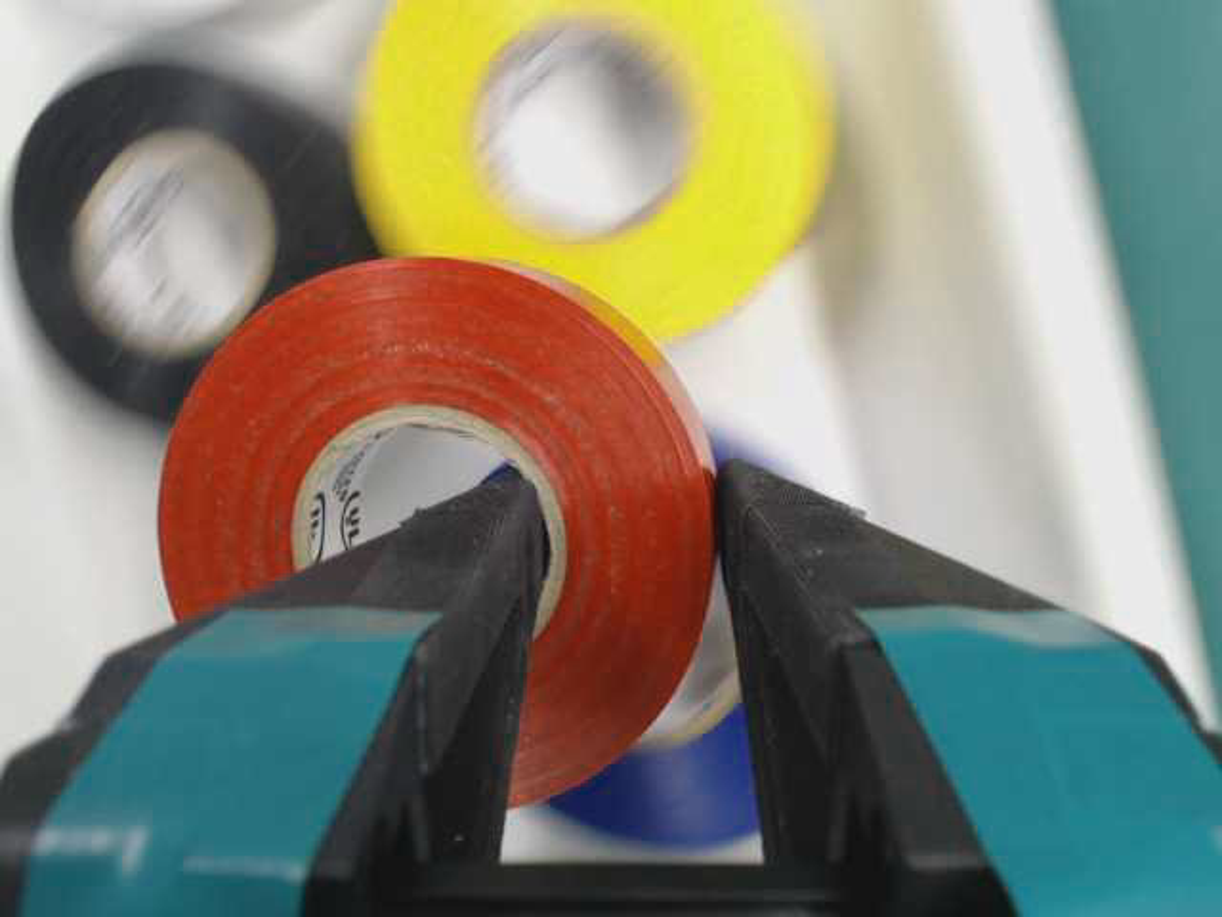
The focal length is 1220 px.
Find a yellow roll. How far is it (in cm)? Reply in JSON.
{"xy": [745, 67], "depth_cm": 18.8}
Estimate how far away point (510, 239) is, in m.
0.199
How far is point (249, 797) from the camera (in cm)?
7.1
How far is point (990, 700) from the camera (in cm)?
7.8
